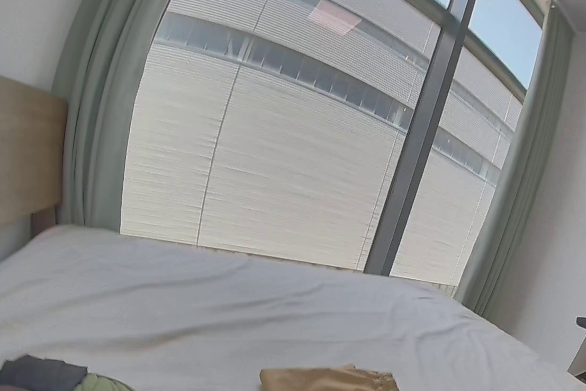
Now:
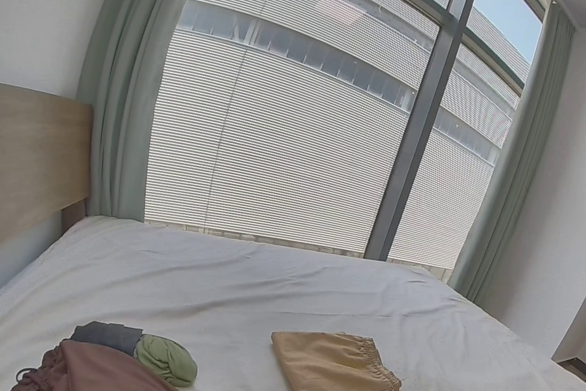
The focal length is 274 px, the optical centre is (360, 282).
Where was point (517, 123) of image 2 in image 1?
[520, 132]
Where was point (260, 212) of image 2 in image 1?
[250, 222]
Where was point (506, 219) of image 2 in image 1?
[513, 228]
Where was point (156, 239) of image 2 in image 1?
[129, 251]
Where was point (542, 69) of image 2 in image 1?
[544, 75]
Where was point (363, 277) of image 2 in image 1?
[367, 295]
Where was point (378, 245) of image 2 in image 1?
[378, 264]
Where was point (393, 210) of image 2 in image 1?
[395, 220]
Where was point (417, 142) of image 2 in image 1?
[419, 152]
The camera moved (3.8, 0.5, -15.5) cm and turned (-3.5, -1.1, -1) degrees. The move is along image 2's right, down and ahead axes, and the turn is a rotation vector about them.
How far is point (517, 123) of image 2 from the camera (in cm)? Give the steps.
In image 1: (520, 132)
Lens distortion: too large to triangulate
Estimated depth ≈ 167.4 cm
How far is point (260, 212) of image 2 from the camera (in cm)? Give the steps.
In image 1: (250, 222)
Lens distortion: too large to triangulate
Estimated depth ≈ 139.7 cm
